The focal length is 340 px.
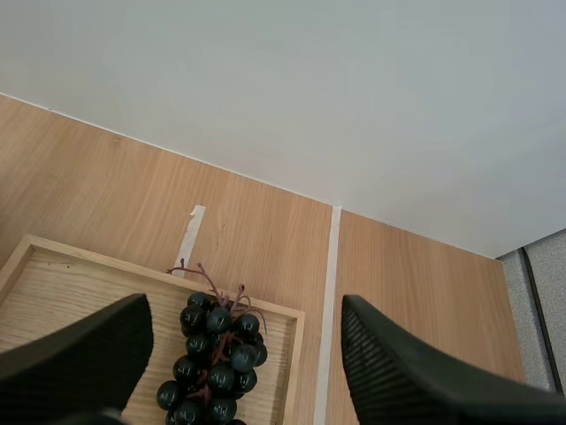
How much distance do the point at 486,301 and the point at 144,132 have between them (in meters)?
0.481

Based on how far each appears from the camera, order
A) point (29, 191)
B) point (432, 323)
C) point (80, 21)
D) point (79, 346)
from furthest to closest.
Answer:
point (432, 323), point (29, 191), point (80, 21), point (79, 346)

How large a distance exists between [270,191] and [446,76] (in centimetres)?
22.7

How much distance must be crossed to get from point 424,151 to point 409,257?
6.23 inches

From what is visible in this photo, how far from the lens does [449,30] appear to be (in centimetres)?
24.0

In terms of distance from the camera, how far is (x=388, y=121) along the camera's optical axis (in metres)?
0.318

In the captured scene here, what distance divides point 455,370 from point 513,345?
0.472 m

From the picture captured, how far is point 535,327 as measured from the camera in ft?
1.399

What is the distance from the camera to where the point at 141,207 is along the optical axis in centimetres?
36.0

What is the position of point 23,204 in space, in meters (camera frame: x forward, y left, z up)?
(0.322, 0.249, 0.011)

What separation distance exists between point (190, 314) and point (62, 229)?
157mm

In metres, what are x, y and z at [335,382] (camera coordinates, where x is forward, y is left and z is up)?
(0.340, -0.050, -0.166)

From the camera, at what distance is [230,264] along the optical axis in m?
0.363

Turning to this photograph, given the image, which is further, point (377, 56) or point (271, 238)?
point (271, 238)

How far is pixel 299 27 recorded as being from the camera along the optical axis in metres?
0.255

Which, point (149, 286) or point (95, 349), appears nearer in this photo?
point (95, 349)

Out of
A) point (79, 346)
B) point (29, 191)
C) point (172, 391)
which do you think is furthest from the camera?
point (29, 191)

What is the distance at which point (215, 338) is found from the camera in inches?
11.20

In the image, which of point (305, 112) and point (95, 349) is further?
point (305, 112)

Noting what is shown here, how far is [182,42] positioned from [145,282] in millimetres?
212

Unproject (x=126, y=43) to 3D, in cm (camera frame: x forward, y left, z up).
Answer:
(29.0, 13.5, 14.7)

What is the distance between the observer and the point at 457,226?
44.1cm

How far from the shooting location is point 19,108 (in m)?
0.366
